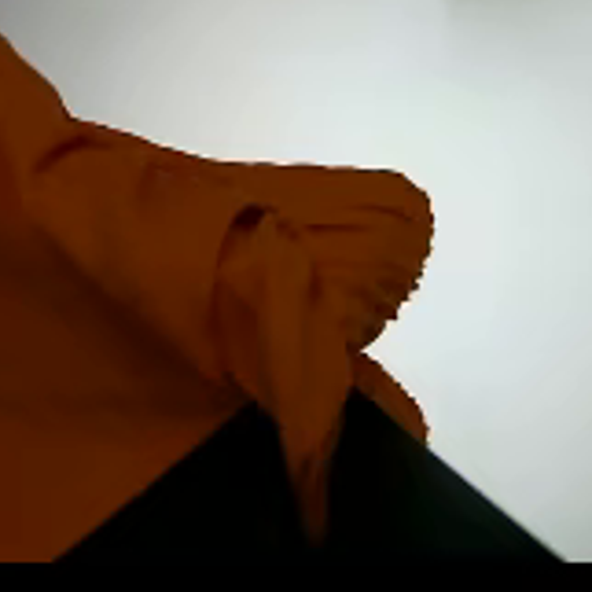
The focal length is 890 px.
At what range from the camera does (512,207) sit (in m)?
0.29

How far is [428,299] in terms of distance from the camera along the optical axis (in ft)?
0.97

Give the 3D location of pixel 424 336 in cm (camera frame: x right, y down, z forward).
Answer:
(4.3, 1.4, 29.7)

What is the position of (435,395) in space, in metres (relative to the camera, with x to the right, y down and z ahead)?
(0.047, 0.034, 0.300)

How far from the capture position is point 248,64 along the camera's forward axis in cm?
30.0

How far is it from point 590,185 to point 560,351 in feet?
0.18

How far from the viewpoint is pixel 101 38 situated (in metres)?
0.31

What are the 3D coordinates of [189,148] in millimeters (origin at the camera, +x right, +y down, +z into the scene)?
(-38, -52, 310)

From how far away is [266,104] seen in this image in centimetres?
30.1

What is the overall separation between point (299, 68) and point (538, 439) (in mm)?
147

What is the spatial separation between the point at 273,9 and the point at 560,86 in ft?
0.32

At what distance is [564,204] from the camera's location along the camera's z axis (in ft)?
0.93

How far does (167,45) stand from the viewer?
1.000 ft

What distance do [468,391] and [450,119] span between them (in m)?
0.09

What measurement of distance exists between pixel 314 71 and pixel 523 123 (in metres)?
0.07

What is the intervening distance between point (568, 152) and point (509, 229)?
31 millimetres

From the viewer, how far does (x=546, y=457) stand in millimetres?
293

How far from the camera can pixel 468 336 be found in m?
0.29
